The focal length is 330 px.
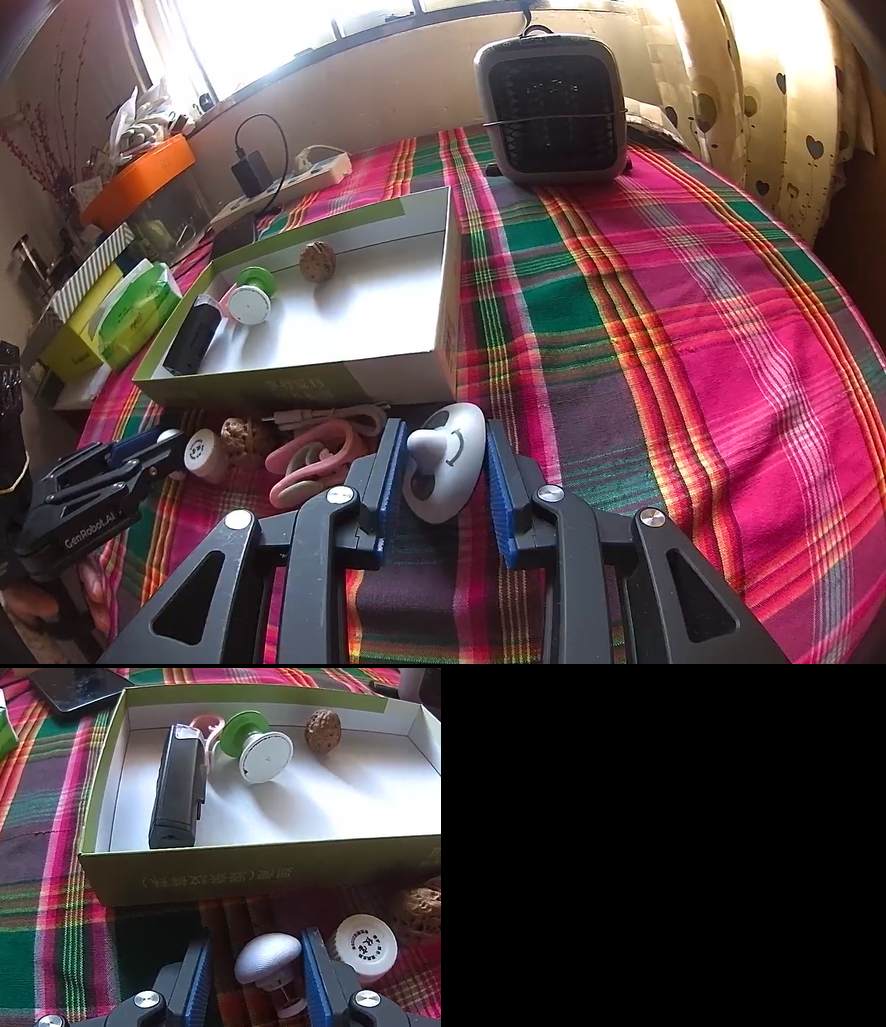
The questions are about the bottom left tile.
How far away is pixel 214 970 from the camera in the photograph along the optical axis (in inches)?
4.79

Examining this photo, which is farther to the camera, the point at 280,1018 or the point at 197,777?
the point at 197,777

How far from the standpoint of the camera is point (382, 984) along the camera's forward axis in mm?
116

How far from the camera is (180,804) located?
13.6 cm

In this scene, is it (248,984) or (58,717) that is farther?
(58,717)

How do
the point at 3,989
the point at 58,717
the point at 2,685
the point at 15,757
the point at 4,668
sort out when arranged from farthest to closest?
the point at 4,668 → the point at 2,685 → the point at 58,717 → the point at 15,757 → the point at 3,989

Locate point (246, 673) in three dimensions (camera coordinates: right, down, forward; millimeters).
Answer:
(23, -177, 302)

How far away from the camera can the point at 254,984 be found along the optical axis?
0.388ft

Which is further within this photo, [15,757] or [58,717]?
[58,717]

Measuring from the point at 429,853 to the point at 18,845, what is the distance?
214mm

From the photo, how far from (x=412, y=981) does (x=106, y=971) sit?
0.425 ft

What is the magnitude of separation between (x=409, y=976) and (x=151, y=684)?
1.017 ft

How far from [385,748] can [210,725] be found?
14.1 cm

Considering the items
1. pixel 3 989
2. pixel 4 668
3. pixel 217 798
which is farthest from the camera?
pixel 4 668

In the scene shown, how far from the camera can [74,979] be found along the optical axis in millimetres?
115

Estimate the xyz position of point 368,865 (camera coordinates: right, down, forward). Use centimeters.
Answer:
(6.5, 0.8, 13.3)

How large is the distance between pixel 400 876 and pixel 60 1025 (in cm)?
15.5

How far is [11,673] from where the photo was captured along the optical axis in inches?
13.39

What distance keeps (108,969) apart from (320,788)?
15.3 centimetres

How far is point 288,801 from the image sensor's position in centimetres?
18.1

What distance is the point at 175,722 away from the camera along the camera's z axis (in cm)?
22.2

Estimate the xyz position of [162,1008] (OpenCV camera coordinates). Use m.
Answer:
(-0.016, 0.041, 0.077)

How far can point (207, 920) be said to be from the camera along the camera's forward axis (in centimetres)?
13.5
